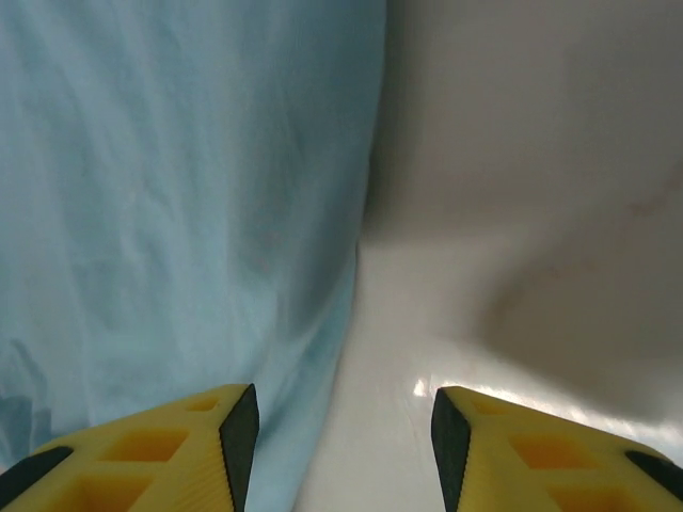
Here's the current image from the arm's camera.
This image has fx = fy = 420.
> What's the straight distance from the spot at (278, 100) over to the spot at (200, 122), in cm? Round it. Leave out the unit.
3
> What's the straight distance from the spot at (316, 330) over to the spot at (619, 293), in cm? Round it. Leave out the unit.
8
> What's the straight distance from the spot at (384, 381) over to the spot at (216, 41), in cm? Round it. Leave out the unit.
10
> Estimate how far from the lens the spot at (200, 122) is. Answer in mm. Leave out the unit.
124
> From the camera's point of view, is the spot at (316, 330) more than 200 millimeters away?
No.
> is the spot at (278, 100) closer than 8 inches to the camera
Yes.
